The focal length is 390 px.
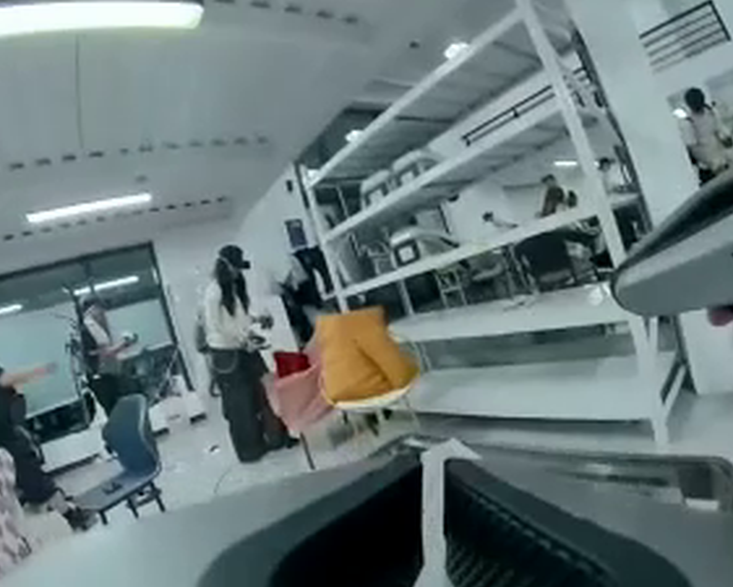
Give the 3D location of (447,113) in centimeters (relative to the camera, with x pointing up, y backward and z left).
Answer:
(111.5, -223.6, -47.9)

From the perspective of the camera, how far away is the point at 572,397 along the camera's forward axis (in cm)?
180.4

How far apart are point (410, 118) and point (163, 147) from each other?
2781 mm

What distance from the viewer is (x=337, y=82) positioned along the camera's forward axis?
3.196m

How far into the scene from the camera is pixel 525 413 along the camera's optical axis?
73.89 inches

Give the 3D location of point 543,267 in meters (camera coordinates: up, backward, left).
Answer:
(0.160, -2.343, -1.131)

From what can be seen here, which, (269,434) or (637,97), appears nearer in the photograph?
(637,97)

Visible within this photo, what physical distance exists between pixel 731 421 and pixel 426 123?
2306 mm

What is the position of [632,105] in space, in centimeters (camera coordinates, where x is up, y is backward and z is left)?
(88.1, -145.5, -122.8)

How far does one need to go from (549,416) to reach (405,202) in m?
1.498

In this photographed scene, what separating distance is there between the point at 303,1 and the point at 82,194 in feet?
10.794

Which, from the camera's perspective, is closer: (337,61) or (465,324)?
(465,324)

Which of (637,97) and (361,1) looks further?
(361,1)

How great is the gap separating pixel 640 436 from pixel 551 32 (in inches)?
77.88

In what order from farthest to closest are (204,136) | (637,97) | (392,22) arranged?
1. (204,136)
2. (392,22)
3. (637,97)

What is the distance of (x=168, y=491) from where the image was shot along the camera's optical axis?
9.206 ft

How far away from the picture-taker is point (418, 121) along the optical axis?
7.428ft

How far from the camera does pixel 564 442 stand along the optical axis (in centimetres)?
174.4

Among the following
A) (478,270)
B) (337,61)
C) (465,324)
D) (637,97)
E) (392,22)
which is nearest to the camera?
(637,97)

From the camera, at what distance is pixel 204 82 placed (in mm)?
2873

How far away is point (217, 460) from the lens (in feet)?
10.700

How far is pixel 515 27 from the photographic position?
1.395 metres

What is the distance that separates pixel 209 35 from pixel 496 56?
5.793ft
